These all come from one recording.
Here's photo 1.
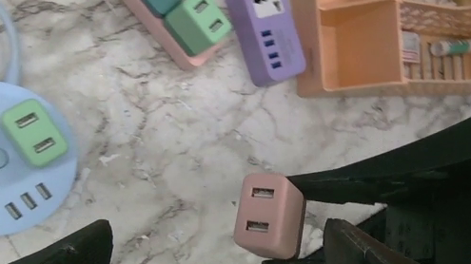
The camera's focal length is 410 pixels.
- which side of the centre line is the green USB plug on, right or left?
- left
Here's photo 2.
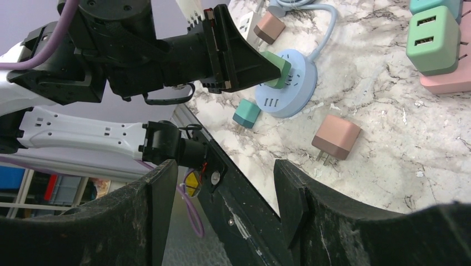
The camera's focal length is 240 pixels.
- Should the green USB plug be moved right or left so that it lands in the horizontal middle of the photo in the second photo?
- left
